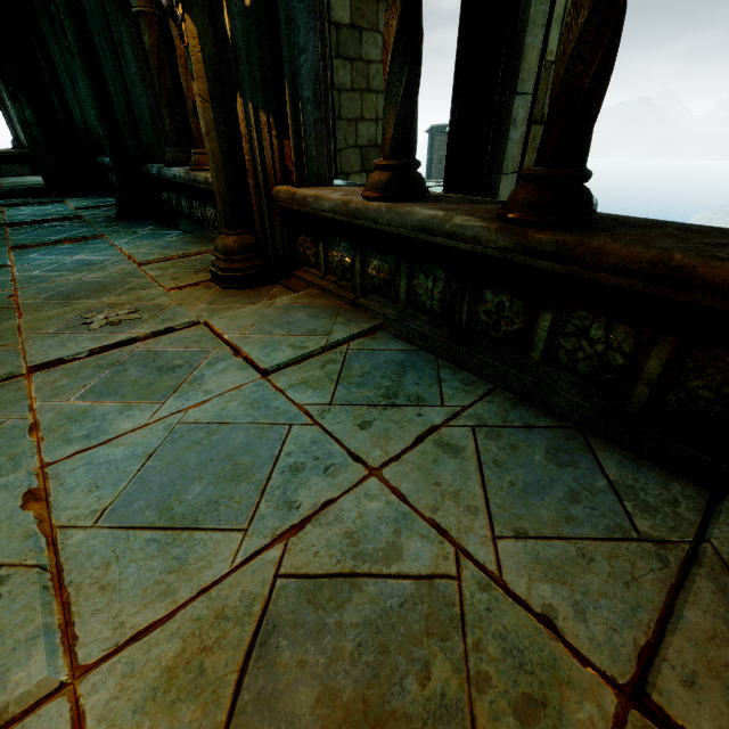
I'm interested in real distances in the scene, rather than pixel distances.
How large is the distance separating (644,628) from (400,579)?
0.66 meters

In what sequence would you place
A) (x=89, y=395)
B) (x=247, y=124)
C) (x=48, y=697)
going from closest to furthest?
(x=48, y=697) → (x=89, y=395) → (x=247, y=124)

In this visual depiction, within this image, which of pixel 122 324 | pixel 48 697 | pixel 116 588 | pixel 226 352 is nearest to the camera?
pixel 48 697

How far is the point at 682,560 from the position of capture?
3.75ft

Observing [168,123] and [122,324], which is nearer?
[122,324]

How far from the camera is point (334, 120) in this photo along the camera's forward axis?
7.40 metres

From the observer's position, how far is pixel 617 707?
85cm

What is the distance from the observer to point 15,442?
161 centimetres

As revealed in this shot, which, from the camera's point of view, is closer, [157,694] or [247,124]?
[157,694]

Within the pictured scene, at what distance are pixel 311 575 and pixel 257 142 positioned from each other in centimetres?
294

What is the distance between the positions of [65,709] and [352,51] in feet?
30.7

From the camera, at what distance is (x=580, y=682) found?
2.93ft

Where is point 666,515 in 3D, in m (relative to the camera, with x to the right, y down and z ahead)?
(1.06, 0.53, 1.28)

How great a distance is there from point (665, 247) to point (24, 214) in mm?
8638

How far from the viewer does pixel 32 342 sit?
231 centimetres

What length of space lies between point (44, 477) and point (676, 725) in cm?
208

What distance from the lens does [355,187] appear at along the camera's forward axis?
2807 millimetres

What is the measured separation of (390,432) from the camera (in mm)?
1647

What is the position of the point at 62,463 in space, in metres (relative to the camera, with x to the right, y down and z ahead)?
(-1.25, 0.41, 1.51)

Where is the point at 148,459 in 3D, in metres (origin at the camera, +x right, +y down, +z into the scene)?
(-0.90, 0.40, 1.52)

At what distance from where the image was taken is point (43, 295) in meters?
3.10

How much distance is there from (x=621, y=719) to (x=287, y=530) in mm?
975
